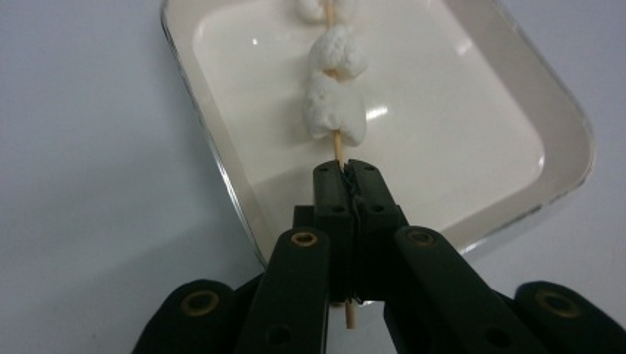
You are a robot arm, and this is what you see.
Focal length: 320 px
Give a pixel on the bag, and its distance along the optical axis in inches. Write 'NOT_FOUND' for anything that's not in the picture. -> NOT_FOUND
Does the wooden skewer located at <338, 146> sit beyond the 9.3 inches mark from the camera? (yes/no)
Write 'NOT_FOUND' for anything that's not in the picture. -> No
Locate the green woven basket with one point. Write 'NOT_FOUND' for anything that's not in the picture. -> NOT_FOUND
